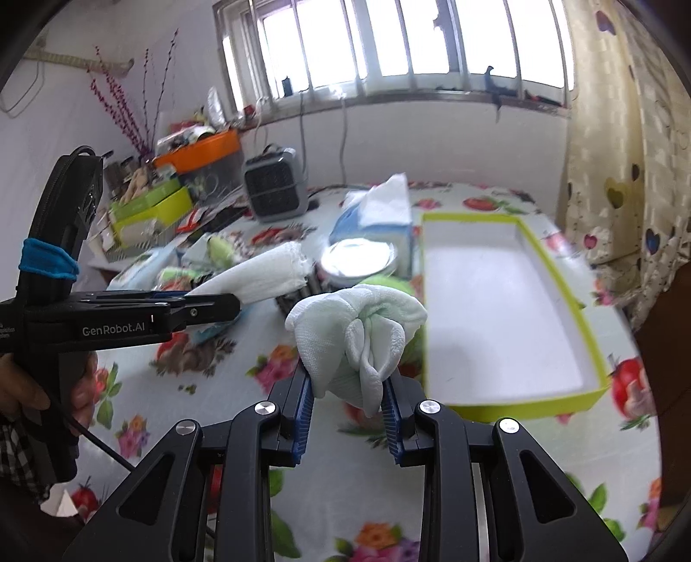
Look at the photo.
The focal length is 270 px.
How much distance separates the camera from point (196,88)?
A: 62.5 cm B: 116.9 cm
=> A
Can you estimate how far the table @ (345,490) is from point (196,88)?
A: 110.5 cm B: 55.1 cm C: 27.4 cm D: 221.6 cm
=> A
Depth reading at the table @ (345,490)?
A: 13.8 cm B: 24.7 cm
=> A
Is point (241,292) less than 30 cm away from where the picture was taken?
A: Yes B: No
=> A
How much extra distance from the camera does point (120,270) have compared with point (342,217)?
A: 26.3 cm B: 41.0 cm C: 10.8 cm D: 16.8 cm
=> A
How far into the scene is point (147,187), counting from the camera?
A: 71.4 cm B: 157.0 cm
=> A
What's the depth to point (419,417)?
A: 7.3 cm B: 4.3 cm
=> A
What's the range from the camera to point (229,458)?
A: 7.6 cm B: 5.3 cm C: 3.7 cm D: 10.8 cm
=> B
